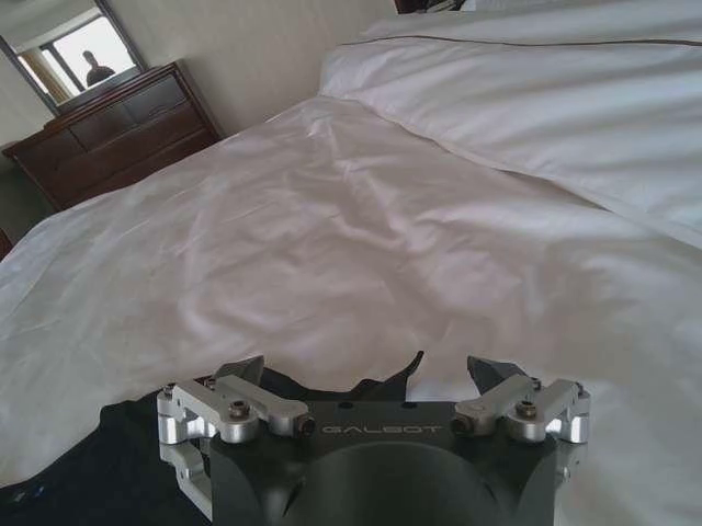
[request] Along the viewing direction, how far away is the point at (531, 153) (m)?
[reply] It's about 0.458 m away.
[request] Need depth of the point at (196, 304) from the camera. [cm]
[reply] Around 57.1 cm.
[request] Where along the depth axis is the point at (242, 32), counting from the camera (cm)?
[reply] It's roughly 292.9 cm from the lens.
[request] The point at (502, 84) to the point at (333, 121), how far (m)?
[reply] I'd say 0.508 m.
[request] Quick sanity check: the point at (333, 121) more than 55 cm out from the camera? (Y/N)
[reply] Y
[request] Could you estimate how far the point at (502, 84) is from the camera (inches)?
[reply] About 21.2 in from the camera.
